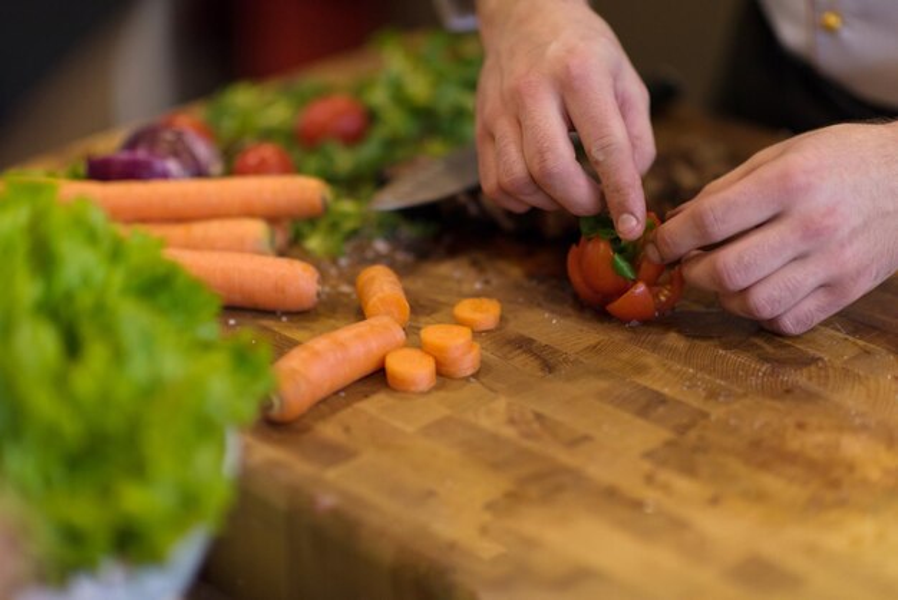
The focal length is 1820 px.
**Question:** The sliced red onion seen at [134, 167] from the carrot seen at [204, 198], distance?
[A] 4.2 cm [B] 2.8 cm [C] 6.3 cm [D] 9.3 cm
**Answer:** C

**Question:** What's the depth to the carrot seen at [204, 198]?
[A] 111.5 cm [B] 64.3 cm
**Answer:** A

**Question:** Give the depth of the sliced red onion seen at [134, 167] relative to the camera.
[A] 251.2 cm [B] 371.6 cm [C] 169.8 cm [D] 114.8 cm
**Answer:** D

